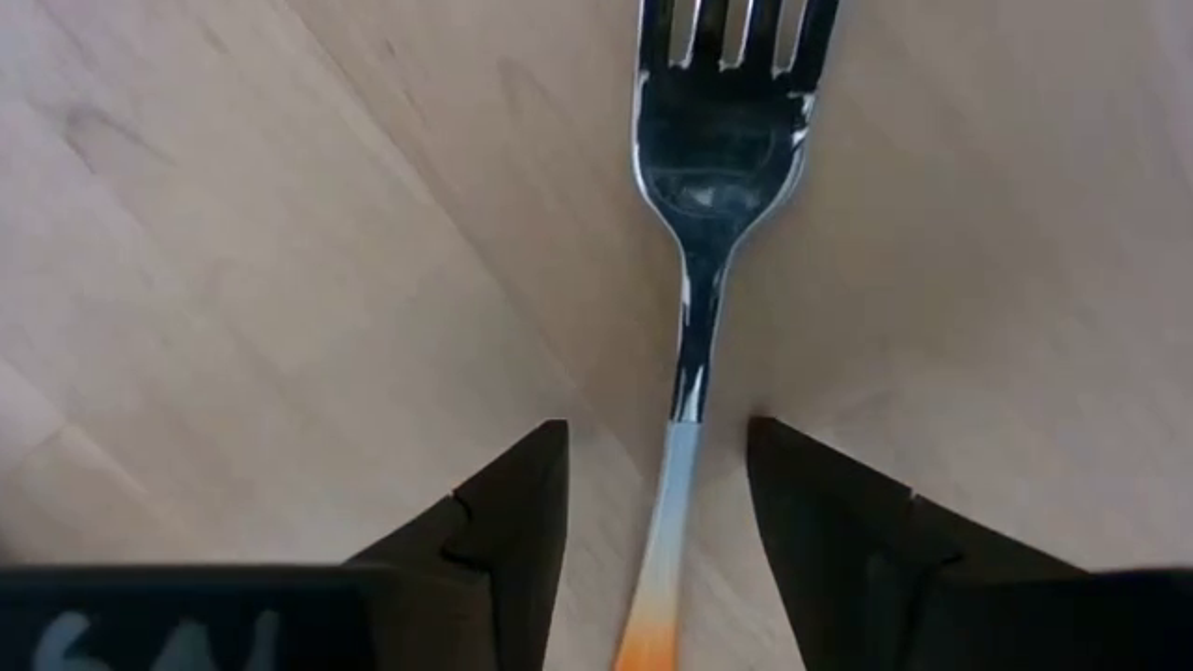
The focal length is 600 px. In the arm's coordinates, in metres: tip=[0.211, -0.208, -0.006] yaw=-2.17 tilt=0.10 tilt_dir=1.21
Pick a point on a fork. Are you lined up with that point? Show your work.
Fork: at (714, 168)
Spot straight below the gripper: (658, 437)
Offset right in the image ~ 0.007 m
Offset up in the image ~ 0.048 m
Image right, in the arm's axes = (cos(yaw), sin(yaw)) = (cos(-2.17), sin(-2.17)) = (-0.564, -0.826)
Image up, in the arm's axes = (-sin(yaw), cos(yaw)) = (0.826, -0.564)
Move = offset right * image right + offset up * image up = 0.007 * (-0.564, -0.826) + 0.048 * (0.826, -0.564) = (0.036, -0.033) m
New position = tip + move = (0.211, -0.208) + (0.036, -0.033) = (0.247, -0.241) m
Length of the move = sqrt(0.036**2 + (-0.033)**2) = 0.049 m
Lined up (within 0.02 m)? 0.049 >= 0.02, so no
